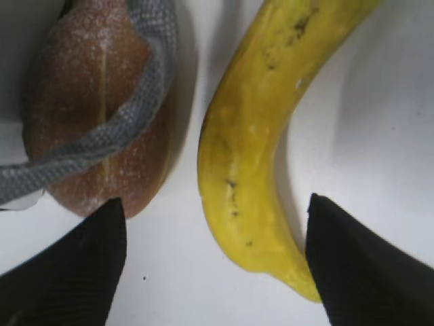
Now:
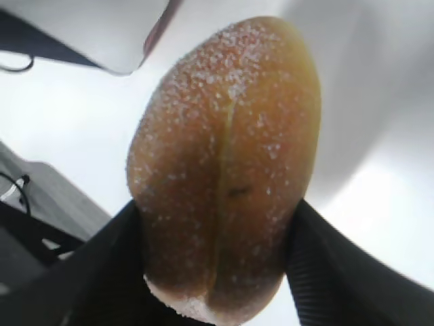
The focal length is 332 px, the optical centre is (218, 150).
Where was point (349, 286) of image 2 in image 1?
on the gripper
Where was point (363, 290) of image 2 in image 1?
on the gripper
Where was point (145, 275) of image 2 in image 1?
on the gripper
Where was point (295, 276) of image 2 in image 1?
on the gripper
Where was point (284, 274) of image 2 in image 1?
on the gripper
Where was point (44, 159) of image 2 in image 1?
out of view
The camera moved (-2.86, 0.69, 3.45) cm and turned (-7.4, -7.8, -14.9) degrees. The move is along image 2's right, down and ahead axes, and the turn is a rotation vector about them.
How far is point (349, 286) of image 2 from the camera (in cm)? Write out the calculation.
Same point in image 1: it moves with the camera, so can't triangulate
Depth: about 6.8 cm
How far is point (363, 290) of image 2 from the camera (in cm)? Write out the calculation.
Same point in image 1: it moves with the camera, so can't triangulate
Depth: about 6.6 cm
